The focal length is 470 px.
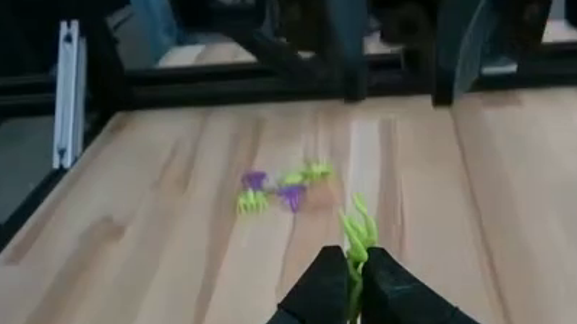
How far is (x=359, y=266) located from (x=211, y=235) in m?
0.28

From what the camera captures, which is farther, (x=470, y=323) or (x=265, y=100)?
(x=265, y=100)

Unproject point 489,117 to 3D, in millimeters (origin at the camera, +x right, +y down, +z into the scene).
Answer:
(195, -43, 444)

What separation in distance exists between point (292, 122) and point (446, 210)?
0.20 meters

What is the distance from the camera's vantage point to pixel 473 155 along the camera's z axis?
0.40 m

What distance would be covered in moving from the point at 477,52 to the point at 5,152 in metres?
2.65

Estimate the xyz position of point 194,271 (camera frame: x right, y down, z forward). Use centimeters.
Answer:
(-6.6, 7.8, 33.4)

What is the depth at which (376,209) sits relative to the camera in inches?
14.16

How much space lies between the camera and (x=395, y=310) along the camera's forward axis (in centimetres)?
7.3

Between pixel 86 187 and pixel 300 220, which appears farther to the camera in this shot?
pixel 86 187

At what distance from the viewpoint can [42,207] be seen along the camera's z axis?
1.399 feet

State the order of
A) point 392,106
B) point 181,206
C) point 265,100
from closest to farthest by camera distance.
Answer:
point 181,206 < point 392,106 < point 265,100

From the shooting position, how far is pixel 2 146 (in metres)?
2.43

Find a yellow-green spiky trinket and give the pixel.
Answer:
(356, 232)

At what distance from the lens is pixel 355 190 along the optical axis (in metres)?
0.38

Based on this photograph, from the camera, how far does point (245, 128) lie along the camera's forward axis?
0.50 meters

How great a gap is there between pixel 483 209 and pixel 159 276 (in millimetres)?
242

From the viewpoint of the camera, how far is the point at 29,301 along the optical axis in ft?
1.09
